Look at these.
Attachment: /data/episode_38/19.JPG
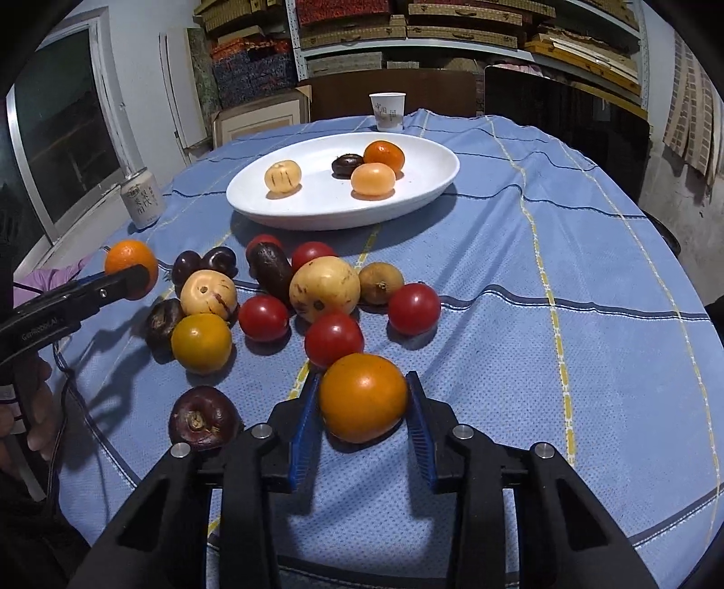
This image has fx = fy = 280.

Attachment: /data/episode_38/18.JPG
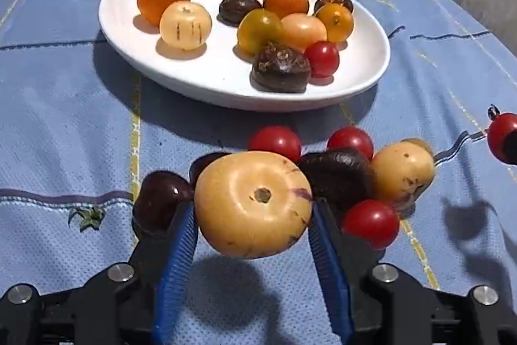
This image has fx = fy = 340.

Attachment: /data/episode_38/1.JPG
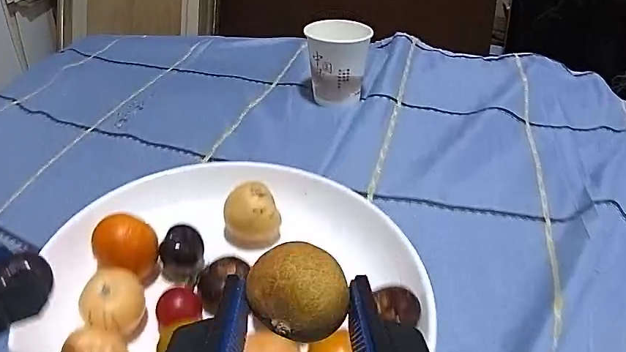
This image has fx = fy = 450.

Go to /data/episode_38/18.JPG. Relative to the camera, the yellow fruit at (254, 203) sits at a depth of 10.8 cm.
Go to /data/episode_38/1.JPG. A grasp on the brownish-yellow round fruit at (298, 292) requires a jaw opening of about 2.8 cm.
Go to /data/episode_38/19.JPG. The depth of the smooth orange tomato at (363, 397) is 10.1 cm.
